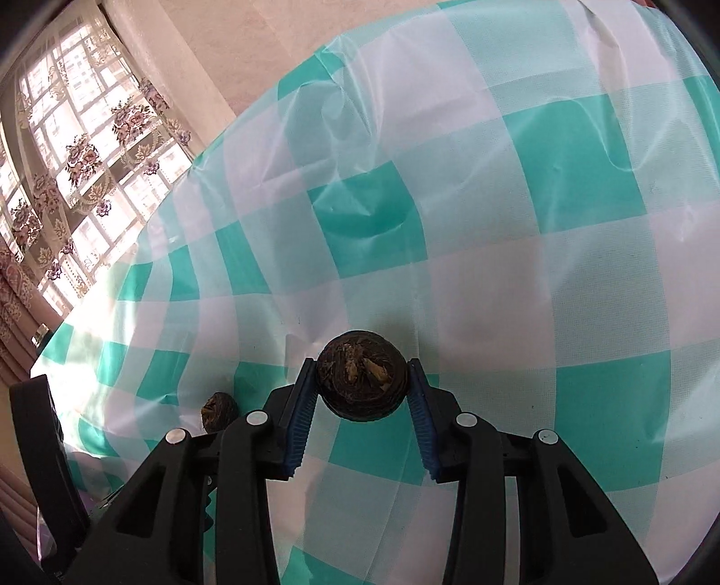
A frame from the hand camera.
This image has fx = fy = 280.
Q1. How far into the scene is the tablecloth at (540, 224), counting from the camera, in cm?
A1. 9.5

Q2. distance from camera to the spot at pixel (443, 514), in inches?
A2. 3.6

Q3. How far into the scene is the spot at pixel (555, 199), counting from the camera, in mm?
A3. 89

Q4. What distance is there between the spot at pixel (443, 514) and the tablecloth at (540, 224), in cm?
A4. 13.2

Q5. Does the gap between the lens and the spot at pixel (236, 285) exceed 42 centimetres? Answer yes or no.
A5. No

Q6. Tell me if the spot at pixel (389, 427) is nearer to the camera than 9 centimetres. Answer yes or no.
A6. No

